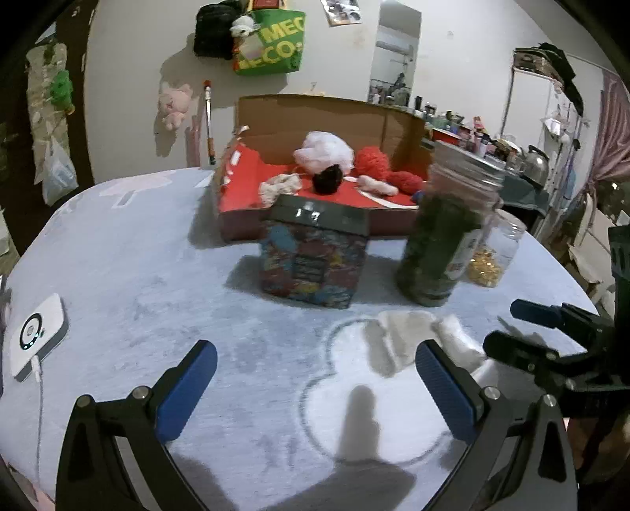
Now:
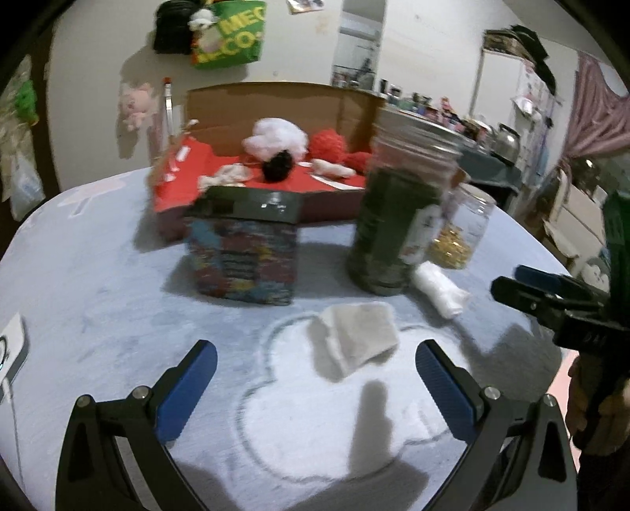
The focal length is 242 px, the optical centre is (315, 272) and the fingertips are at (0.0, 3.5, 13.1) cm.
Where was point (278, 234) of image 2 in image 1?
[352, 245]
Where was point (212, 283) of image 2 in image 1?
[278, 284]
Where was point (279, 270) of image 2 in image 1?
[346, 276]
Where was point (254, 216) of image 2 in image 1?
[331, 226]
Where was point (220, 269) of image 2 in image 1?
[290, 271]
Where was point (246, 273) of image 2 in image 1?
[314, 276]
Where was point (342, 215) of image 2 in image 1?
[390, 231]
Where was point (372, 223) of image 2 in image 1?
[424, 241]
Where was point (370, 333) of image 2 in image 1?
[418, 336]
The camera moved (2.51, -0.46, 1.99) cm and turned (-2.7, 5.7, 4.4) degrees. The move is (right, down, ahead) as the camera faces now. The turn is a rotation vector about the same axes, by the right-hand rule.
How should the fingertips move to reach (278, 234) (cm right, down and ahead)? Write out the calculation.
Same point in image 1: (352, 245)
Lens distortion: small
Corrected for the turn = (352, 245) rotated by (2.7, -5.7, -4.4) degrees = (325, 232)
Disparity in x = 325 - 278 = 47 px
Pixels from centre = 325 - 315 = 10 px
Depth = (focal length * move right - pixels from centre * move ahead) / disparity = (242 * 2.51 - 10 * 1.99) / 47 = (607.42 - 19.9) / 47 = 587.52 / 47 = 12.5 cm
Right of the camera = (x - centre x) * depth / focal length = (278 - 315) * 12.5 / 242 = -1.9 cm
Down from the camera = (y - centre y) * depth / focal length = (234 - 272) * 12.5 / 242 = -2.0 cm
From the fingertips = (right, down, depth) - fingertips = (-1.9, -2.0, 12.5) - (0.0, 3.5, 13.1) = (-1.9, -5.5, -0.6) cm
Between the fingers? no
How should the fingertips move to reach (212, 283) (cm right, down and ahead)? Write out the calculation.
Same point in image 1: (278, 284)
Lens distortion: too large to triangulate
Depth by eye ~ 15.1 cm
Right of the camera ~ -6.9 cm
Down from the camera ~ 0.8 cm
From the fingertips = (right, down, depth) - fingertips = (-6.9, 0.8, 15.1) - (0.0, 3.5, 13.1) = (-6.9, -2.7, 2.0) cm
Between the fingers? no
